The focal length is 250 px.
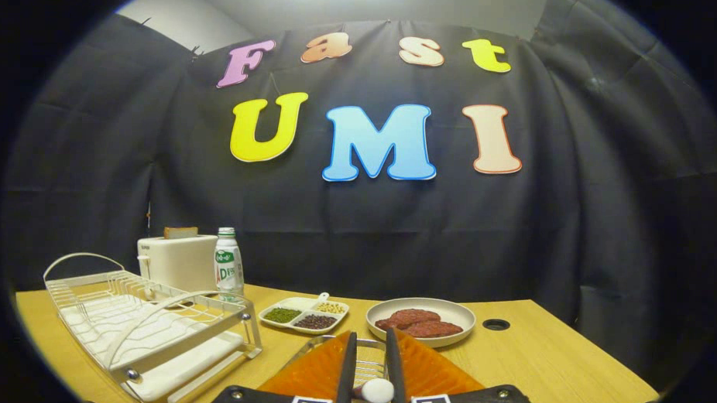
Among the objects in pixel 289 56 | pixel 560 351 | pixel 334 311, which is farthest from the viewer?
pixel 289 56

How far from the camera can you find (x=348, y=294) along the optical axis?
0.732 metres

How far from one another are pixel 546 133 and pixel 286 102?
37.50 inches

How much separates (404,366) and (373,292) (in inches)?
26.65

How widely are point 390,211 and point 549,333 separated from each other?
0.568m

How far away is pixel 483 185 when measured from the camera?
718 millimetres

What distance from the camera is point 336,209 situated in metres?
0.780

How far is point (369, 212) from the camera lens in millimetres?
764

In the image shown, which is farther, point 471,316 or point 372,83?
point 372,83

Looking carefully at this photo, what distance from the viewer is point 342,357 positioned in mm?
97

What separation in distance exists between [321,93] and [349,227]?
0.573 m

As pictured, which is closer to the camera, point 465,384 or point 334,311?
point 465,384

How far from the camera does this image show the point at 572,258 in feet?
1.873

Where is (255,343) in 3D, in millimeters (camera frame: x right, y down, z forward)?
(-157, 231, 295)

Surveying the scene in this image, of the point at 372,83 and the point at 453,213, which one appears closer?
the point at 453,213

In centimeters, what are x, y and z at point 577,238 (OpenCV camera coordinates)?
(69.4, 10.7, 57.7)

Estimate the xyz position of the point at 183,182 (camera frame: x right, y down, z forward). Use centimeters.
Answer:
(-70.1, -11.5, 84.5)

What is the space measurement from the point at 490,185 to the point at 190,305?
2.936 feet

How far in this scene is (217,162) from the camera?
33.54 inches

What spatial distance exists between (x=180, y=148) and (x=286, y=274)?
765 millimetres

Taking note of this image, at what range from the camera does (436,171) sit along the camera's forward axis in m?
0.755

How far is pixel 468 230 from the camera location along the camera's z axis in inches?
27.59

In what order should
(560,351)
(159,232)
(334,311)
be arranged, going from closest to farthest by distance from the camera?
(560,351) < (334,311) < (159,232)
